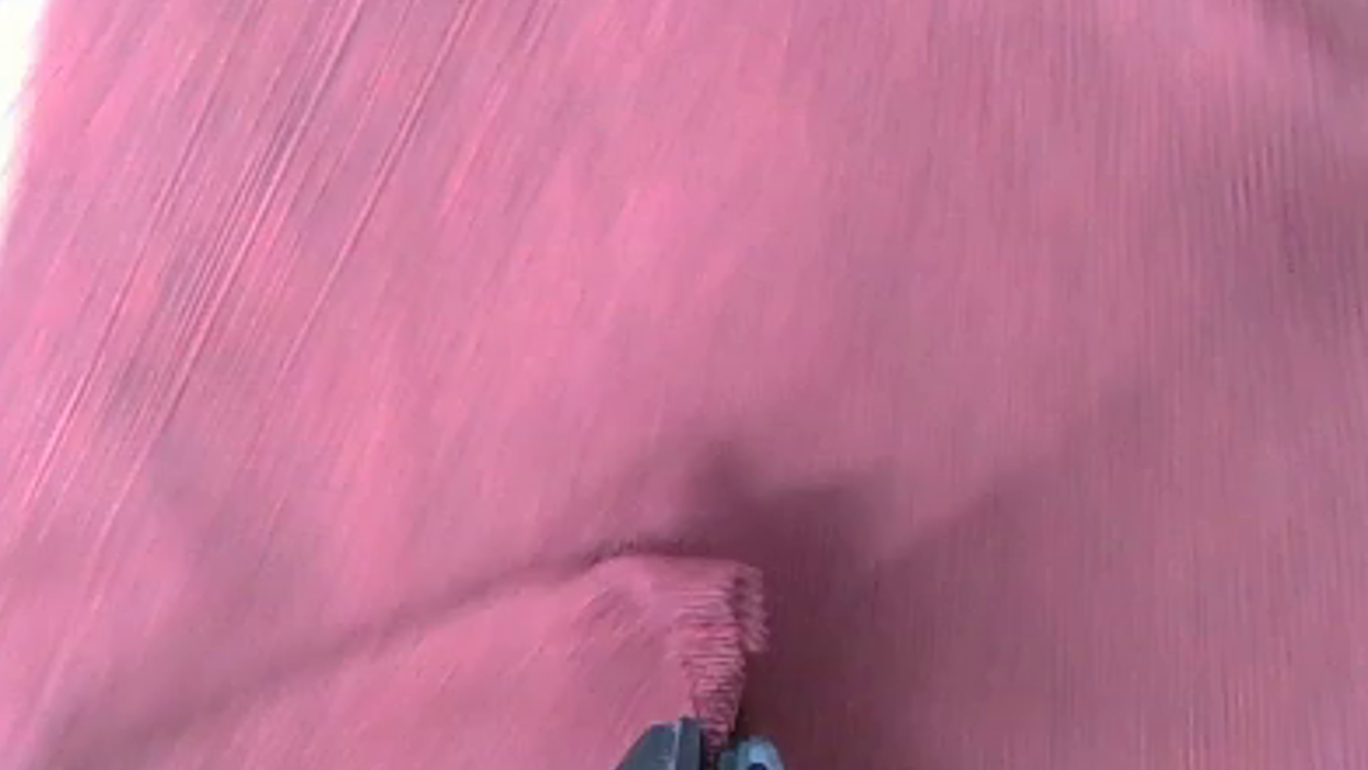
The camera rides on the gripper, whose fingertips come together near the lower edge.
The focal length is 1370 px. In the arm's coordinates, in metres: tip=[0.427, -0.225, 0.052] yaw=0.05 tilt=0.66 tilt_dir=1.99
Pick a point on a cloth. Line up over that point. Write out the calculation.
Cloth: at (1079, 194)
Where the gripper would land: (758, 701)
Gap right in the image ≈ 0.035 m
Gap up in the image ≈ 0.060 m
Image right, in the arm's axes = (cos(yaw), sin(yaw)) = (cos(0.05), sin(0.05)) = (0.999, 0.050)
Image up, in the arm's axes = (-sin(yaw), cos(yaw)) = (-0.050, 0.999)
Move = gap right × image right + gap up × image up = 0.035 × (0.999, 0.050) + 0.060 × (-0.050, 0.999) = (0.032, 0.062) m
Target = tip + move = (0.427, -0.225) + (0.032, 0.062) = (0.459, -0.163) m
Distance to move = √(0.032² + 0.062²) = 0.070 m
Lined up before moving (within 0.02 m)? 0.070 ≥ 0.02, so no
